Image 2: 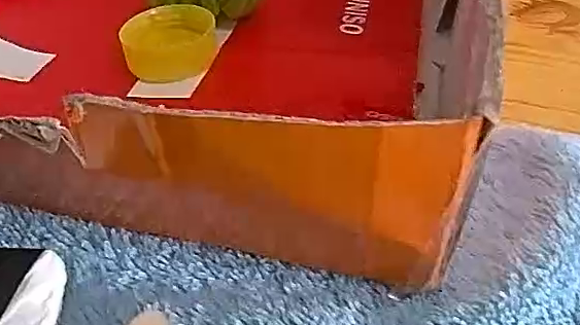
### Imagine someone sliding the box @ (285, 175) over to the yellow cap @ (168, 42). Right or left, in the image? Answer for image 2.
left

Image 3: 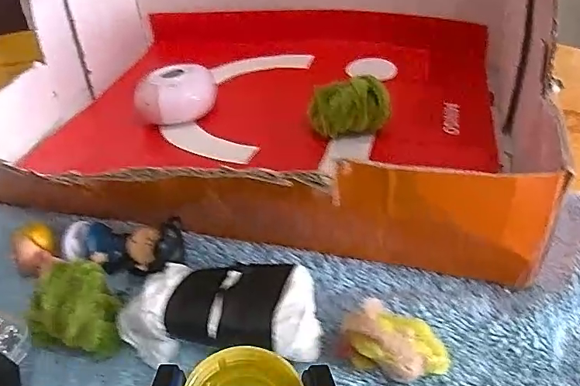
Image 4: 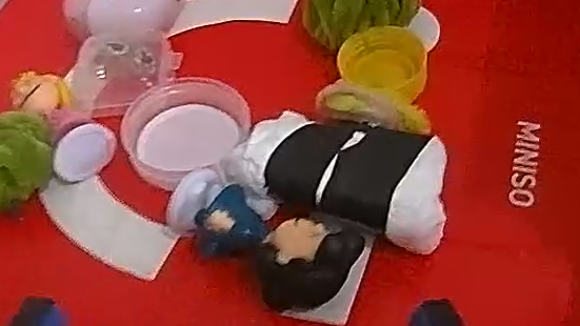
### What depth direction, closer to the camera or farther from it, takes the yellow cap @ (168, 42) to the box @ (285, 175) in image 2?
closer

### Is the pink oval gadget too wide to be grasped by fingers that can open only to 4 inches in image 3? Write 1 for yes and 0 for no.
0

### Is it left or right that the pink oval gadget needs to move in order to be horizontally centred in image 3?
right

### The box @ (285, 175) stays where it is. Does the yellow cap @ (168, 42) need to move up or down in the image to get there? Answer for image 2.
down

